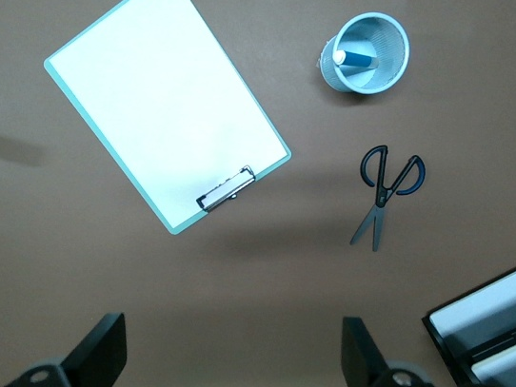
If the gripper moves 0.3 m in the direction it points, is it still short of the scissors at pixel (383, 192), or not? -> yes
Please state the horizontal and vertical adjustment that aligns the gripper's axis with the scissors at pixel (383, 192). Reply in plain English. -> 0.199 m to the right and 0.013 m up, then it's aligned.
